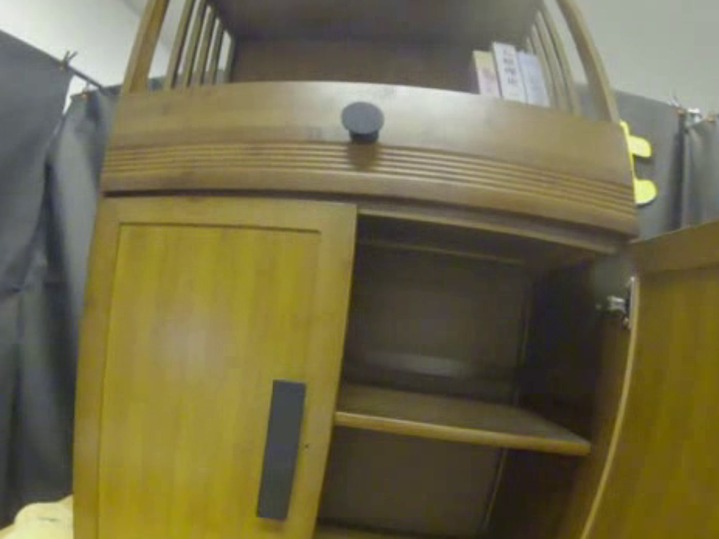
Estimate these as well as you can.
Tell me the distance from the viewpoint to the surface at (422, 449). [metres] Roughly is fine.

Close to 0.78 metres.

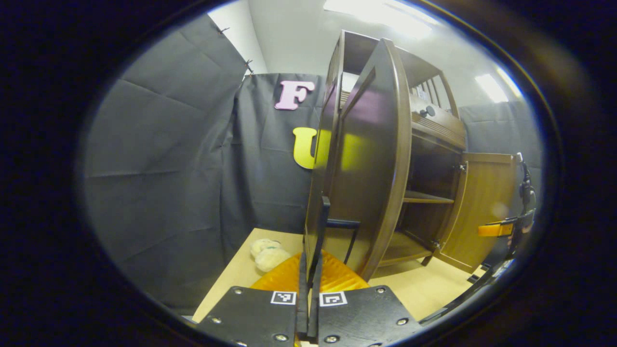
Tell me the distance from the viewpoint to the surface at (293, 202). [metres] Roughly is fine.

Close to 0.74 metres.

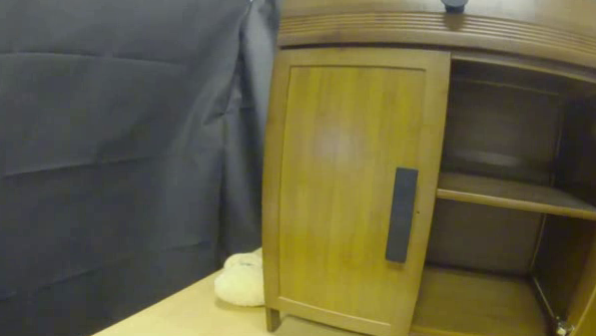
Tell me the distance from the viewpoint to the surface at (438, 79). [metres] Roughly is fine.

Close to 0.44 metres.

